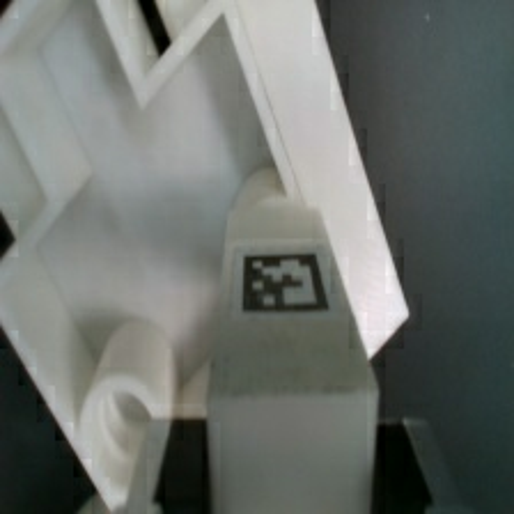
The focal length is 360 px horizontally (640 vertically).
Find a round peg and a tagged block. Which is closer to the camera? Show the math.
Round peg: pixel (127, 409), depth ≈ 16.3 cm
Tagged block: pixel (287, 345), depth ≈ 7.4 cm
Comparison: 7.4 < 16.3
Answer: tagged block
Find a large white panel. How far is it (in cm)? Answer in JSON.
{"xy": [207, 138], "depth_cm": 14.6}
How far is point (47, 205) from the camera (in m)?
0.124
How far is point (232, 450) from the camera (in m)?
0.068
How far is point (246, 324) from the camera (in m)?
0.079
